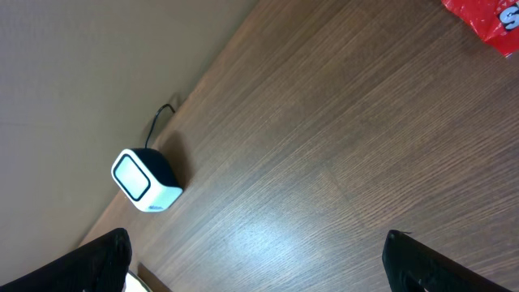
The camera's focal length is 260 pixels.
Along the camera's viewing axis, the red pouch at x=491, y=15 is 0.257 meters out.
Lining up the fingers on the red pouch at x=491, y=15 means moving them 0.229 meters right and 0.080 meters up.
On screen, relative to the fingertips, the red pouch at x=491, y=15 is higher.
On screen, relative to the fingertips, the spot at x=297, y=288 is lower.
